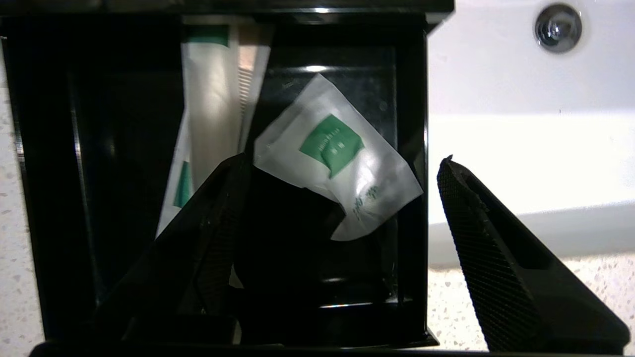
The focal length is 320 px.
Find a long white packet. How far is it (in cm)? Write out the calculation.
Location: (323, 150)
Opposite edges: (282, 113), (388, 218)
Span in the image = sqrt((388 - 282)^2 + (218 - 113)^2) = 149 px
Physical span: about 8.8 cm
Distance = focal length * physical span / span in the image = 320 * 8.8 / 149 = 18.9 cm
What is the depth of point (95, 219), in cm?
19.6
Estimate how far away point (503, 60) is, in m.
0.370
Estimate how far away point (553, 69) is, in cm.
37.6
